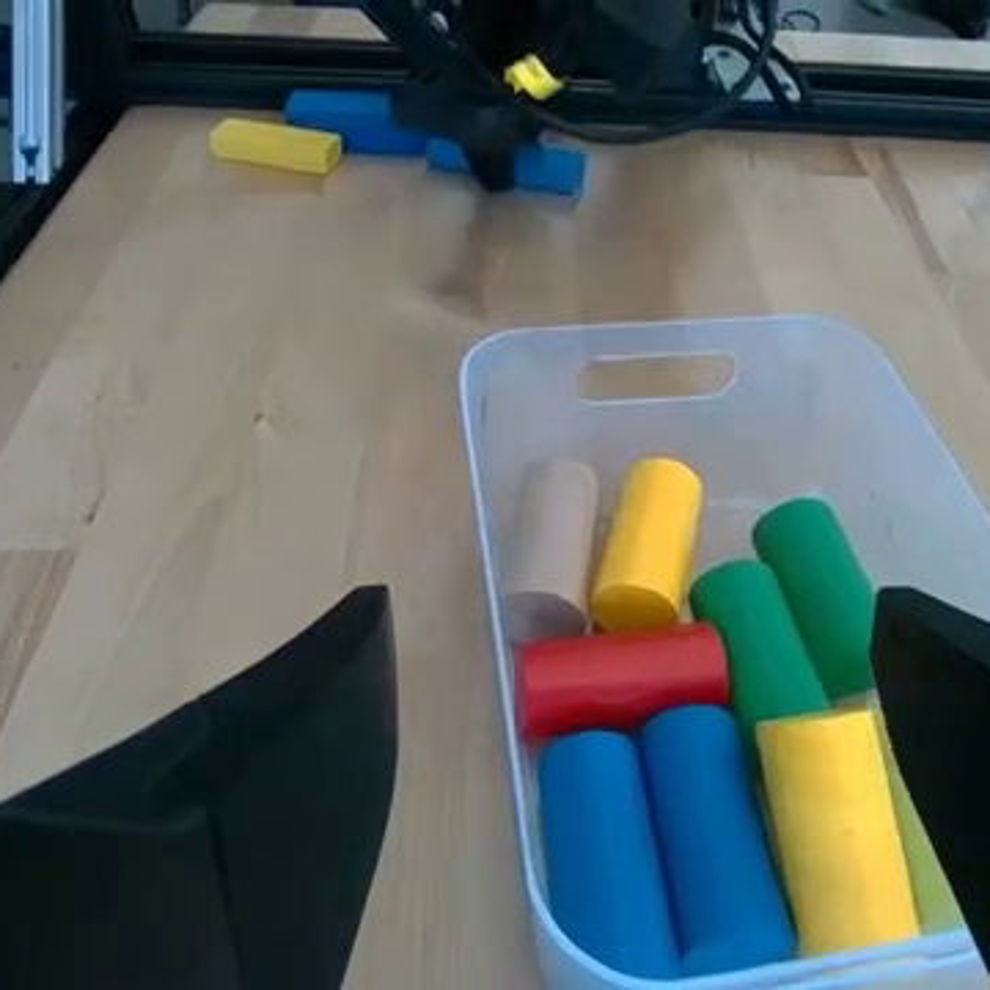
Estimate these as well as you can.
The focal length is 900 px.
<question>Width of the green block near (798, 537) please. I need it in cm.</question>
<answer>2.6 cm.</answer>
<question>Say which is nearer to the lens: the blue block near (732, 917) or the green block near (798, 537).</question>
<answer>The blue block.</answer>
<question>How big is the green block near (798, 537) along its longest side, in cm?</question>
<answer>6.9 cm.</answer>
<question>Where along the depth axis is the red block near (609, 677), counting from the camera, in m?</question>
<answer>0.258 m.</answer>
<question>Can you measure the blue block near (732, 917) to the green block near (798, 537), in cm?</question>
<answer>13.0 cm.</answer>
